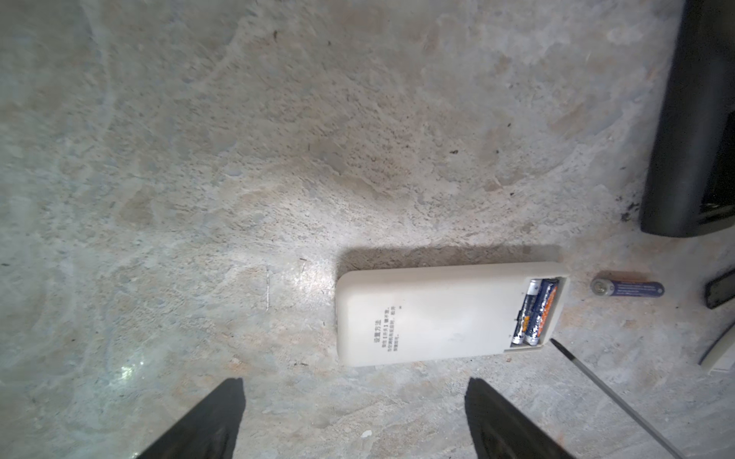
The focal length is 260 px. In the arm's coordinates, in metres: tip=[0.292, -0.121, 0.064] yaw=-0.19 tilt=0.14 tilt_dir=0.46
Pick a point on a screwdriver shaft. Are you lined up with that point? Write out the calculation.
Screwdriver shaft: at (613, 395)
Going straight down, the gripper lands at: (343, 319)
Offset right in the picture ≈ 0.224 m
Offset up in the picture ≈ -0.102 m
Picture right, in the arm's axes = (cos(yaw), sin(yaw)) = (cos(-0.19), sin(-0.19)) = (0.982, -0.189)
Picture up, in the arm's axes = (-sin(yaw), cos(yaw)) = (0.189, 0.982)
Move = offset right × picture right + offset up × picture up = 0.224 × (0.982, -0.189) + (-0.102) × (0.189, 0.982) = (0.201, -0.142) m
New position = tip + move = (0.292, -0.121) + (0.201, -0.142) = (0.493, -0.263) m
Distance to move = √(0.201² + (-0.142)²) = 0.246 m
Lined up (within 0.02 m)? 0.246 ≥ 0.02, so no
